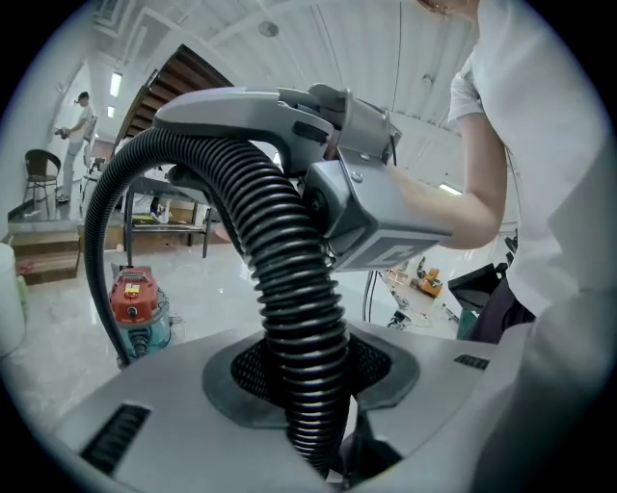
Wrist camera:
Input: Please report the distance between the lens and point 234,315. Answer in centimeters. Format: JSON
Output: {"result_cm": 106.1}
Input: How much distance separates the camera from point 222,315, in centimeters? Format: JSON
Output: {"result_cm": 100.4}
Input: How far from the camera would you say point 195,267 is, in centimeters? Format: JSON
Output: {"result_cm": 145.1}
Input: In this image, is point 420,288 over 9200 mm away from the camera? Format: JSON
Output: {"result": false}
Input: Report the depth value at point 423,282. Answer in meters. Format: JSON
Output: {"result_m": 4.330}
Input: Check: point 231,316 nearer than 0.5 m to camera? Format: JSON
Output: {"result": false}
